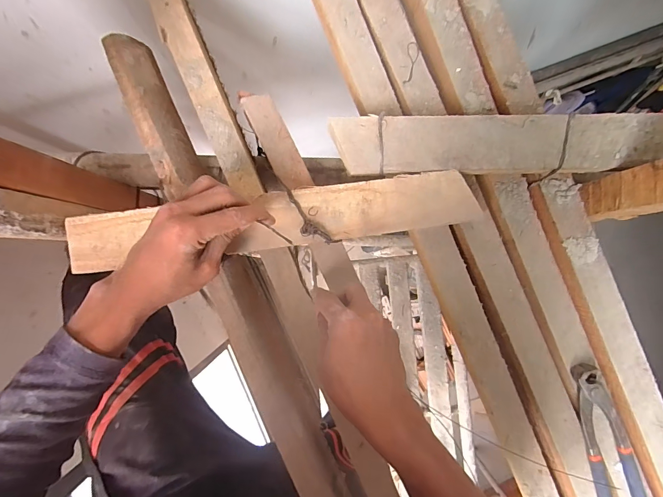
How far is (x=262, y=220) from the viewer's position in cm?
30.7

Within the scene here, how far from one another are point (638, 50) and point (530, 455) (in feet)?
6.063

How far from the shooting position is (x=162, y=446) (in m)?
0.436

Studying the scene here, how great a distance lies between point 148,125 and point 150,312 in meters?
0.219

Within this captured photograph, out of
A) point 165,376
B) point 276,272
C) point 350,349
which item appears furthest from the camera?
point 165,376

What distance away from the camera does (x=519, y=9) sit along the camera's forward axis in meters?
0.930

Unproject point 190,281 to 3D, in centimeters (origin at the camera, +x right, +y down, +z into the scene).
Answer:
(-11.5, 2.7, 29.5)

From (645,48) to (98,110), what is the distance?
2011mm

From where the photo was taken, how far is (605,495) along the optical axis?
0.384m

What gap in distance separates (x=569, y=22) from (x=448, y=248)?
1109 mm

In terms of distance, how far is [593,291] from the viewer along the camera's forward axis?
0.394 metres

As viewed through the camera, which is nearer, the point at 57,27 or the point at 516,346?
the point at 516,346

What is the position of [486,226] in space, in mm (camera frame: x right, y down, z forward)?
(178, -25, 396)

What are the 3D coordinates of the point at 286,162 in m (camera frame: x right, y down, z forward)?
(-0.049, -0.095, 0.399)

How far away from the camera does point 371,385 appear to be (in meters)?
0.268

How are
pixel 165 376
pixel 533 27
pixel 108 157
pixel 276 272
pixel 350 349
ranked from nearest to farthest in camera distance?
1. pixel 350 349
2. pixel 276 272
3. pixel 108 157
4. pixel 165 376
5. pixel 533 27

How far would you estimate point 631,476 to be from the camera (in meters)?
0.382

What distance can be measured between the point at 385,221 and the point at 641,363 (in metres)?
0.346

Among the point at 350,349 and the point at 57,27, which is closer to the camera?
the point at 350,349

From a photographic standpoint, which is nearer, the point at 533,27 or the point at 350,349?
the point at 350,349

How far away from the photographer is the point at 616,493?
0.394m

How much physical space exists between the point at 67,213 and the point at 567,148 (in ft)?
1.668

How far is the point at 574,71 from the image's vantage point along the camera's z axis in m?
1.455
